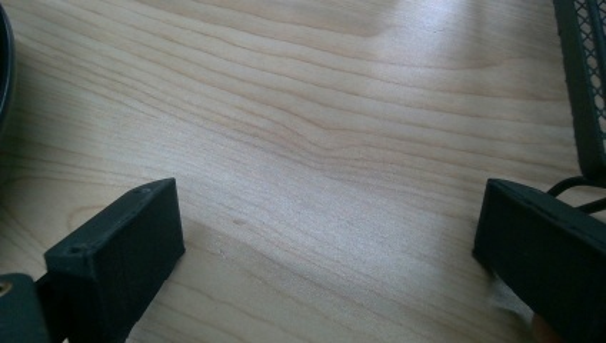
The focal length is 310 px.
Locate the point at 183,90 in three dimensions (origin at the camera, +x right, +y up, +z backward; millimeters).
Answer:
(-48, 32, -125)

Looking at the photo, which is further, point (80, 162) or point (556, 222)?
point (80, 162)

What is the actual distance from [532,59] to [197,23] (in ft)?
0.486

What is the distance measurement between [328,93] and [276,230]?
5.9cm

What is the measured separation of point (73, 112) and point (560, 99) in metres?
0.191

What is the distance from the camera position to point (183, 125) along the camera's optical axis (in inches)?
4.61

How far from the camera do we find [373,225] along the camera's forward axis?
0.099 metres

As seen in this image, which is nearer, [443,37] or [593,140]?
[593,140]

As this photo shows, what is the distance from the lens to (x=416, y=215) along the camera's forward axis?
100 millimetres

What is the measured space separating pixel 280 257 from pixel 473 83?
10.3cm

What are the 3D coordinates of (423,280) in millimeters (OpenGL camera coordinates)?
(36, -32, -91)

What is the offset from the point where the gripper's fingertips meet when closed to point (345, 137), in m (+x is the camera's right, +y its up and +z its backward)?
(0.007, 0.019, -0.002)

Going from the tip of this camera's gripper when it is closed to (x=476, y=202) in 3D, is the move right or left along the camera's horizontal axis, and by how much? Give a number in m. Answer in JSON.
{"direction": "right", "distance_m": 0.049}

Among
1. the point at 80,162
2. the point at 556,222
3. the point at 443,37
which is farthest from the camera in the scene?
the point at 443,37

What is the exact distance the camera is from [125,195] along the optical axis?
73 mm

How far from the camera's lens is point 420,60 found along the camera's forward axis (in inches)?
5.17

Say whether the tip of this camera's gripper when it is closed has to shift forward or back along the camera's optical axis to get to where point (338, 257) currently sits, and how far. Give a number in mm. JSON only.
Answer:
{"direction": "back", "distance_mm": 18}

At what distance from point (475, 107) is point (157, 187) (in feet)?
0.378

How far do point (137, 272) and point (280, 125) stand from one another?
6.9 centimetres

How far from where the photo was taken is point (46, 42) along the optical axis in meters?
0.138

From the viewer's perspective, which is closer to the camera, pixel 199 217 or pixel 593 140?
pixel 593 140

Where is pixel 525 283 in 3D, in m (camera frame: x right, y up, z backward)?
(0.050, -0.025, -0.069)

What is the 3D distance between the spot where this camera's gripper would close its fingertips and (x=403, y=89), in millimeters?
52

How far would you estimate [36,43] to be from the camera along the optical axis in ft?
0.451

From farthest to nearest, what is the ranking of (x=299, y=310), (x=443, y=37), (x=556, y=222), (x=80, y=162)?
(x=443, y=37) > (x=80, y=162) > (x=299, y=310) > (x=556, y=222)

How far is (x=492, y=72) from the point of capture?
0.420 feet

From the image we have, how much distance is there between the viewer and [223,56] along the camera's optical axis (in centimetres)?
13.3
